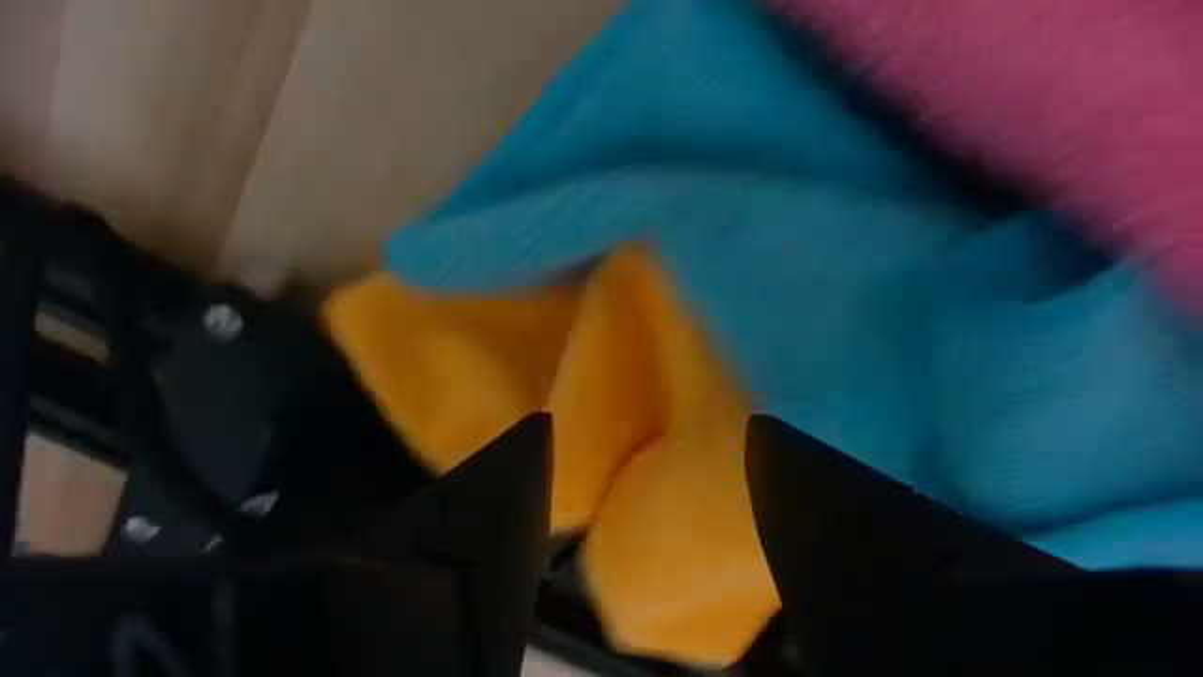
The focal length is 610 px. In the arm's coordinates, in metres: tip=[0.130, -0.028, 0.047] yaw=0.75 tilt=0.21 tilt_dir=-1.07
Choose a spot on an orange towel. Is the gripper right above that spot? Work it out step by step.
Orange towel: pixel (640, 452)
Where the gripper would land: (660, 387)
Offset right in the image ≈ -0.004 m
Offset up in the image ≈ -0.016 m
Image right, in the arm's axes = (cos(yaw), sin(yaw)) = (cos(0.75), sin(0.75)) = (0.732, 0.682)
Image up, in the arm's axes = (-sin(yaw), cos(yaw)) = (-0.682, 0.732)
Move = offset right × image right + offset up × image up = -0.004 × (0.732, 0.682) + (-0.016) × (-0.682, 0.732) = (0.008, -0.014) m
Target = tip + move = (0.130, -0.028) + (0.008, -0.014) = (0.138, -0.042) m
Distance to move = √(0.008² + (-0.014)²) = 0.016 m
Lined up (within 0.02 m)? 0.016 < 0.02, so yes
